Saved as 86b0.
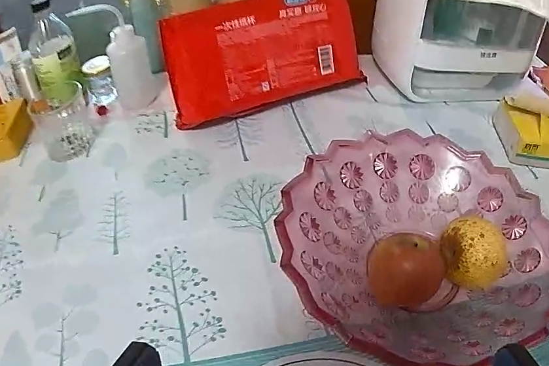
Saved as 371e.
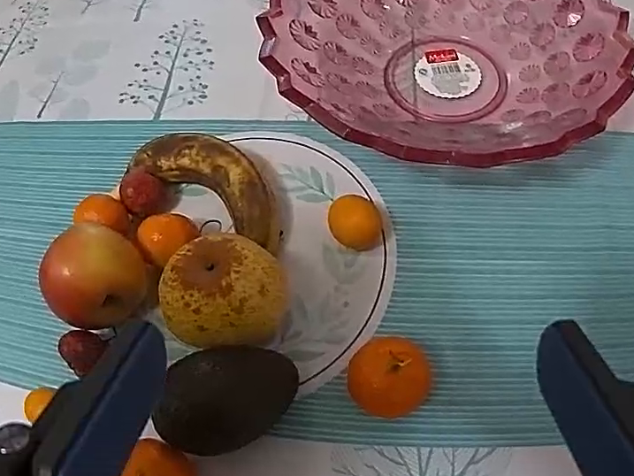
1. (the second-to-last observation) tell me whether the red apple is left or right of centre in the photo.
right
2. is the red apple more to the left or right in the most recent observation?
left
